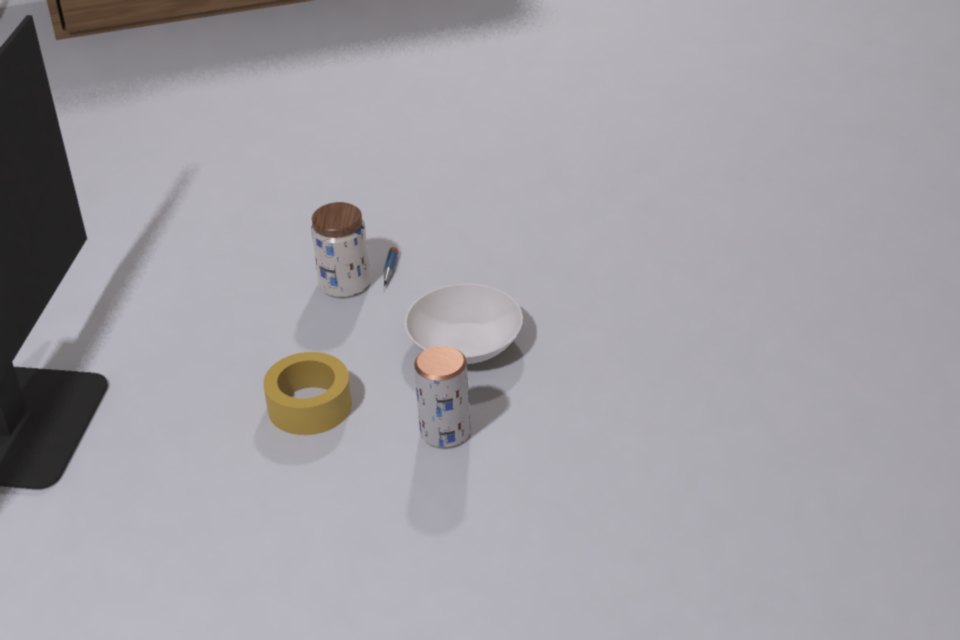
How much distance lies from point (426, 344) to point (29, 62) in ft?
2.095

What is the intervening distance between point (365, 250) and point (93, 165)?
59.9 cm

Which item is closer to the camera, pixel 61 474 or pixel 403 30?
pixel 61 474

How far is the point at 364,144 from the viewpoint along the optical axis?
252.0cm

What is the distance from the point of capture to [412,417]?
78.29 inches

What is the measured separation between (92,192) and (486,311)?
2.396 feet

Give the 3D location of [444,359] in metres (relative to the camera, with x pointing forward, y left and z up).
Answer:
(1.889, 0.044, -0.049)

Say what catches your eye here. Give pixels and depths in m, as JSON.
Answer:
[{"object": "jar", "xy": [340, 249], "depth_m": 2.136}]

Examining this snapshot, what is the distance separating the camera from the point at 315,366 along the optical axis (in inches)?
79.45

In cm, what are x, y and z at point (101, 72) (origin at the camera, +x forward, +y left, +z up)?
(274.6, 68.8, 45.0)

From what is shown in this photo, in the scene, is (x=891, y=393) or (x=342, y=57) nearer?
(x=891, y=393)

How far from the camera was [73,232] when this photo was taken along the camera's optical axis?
2104mm

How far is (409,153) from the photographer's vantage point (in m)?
2.493

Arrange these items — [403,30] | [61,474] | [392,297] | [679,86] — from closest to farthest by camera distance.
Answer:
1. [61,474]
2. [392,297]
3. [679,86]
4. [403,30]

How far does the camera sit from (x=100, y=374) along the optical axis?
2.066m

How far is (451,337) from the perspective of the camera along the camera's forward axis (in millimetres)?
2109

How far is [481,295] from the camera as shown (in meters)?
2.136

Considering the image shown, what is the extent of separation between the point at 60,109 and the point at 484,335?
99.6 cm
